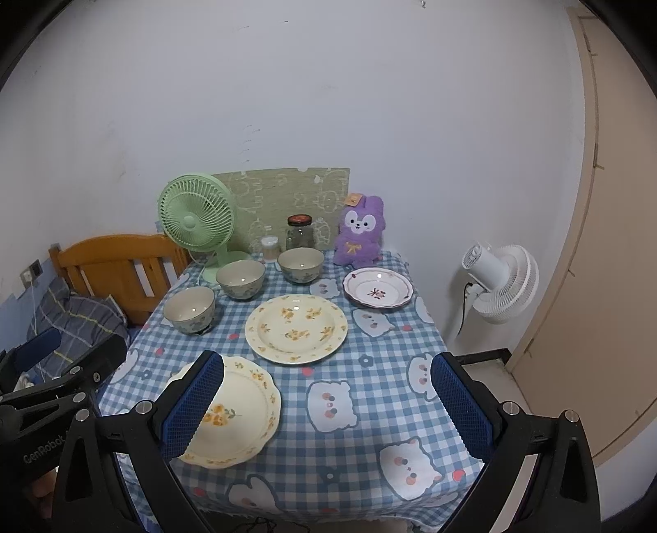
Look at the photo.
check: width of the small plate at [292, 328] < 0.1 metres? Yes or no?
no
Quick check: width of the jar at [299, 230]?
Just about 7.4 centimetres.
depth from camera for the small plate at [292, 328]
It's about 52.5 centimetres away.
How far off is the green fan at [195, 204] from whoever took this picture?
It's about 51.0 centimetres away.
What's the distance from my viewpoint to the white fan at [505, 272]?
66.9 centimetres or so.
